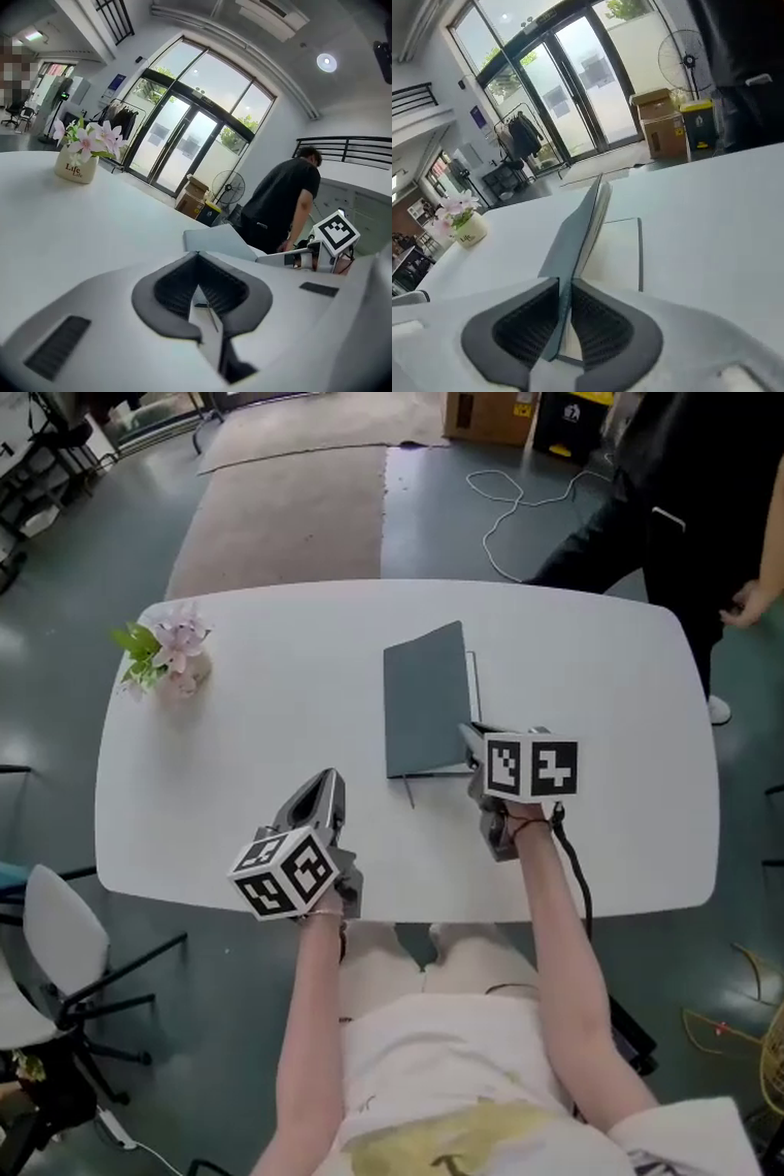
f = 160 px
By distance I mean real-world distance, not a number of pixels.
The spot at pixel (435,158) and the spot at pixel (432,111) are 2.5 metres apart.
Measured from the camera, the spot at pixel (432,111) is 2.2 metres away.
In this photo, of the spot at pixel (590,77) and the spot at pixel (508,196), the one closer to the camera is the spot at pixel (590,77).
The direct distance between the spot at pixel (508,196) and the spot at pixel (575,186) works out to 1.8 metres.
